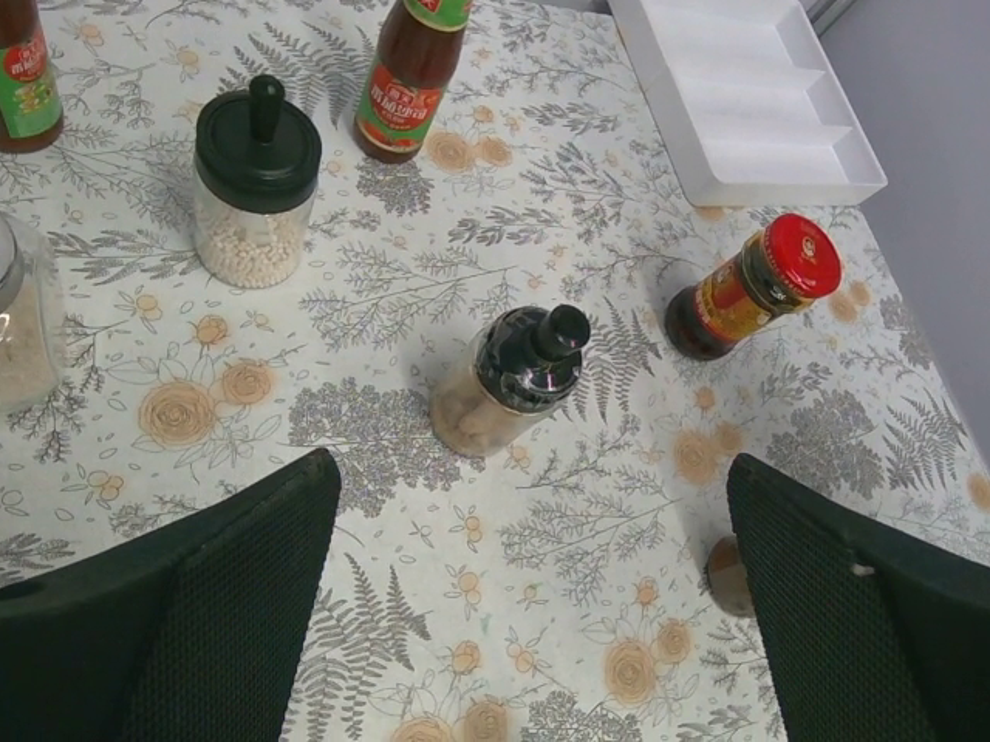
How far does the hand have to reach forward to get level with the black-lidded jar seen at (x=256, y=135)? 22.7 centimetres
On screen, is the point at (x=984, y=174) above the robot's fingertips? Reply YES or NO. YES
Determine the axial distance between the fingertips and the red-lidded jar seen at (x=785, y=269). 26.6 centimetres
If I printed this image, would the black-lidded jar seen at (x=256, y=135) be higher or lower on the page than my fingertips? higher
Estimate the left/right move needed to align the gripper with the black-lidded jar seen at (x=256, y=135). 14.4 centimetres to the left
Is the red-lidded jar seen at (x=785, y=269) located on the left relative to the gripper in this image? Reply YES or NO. NO
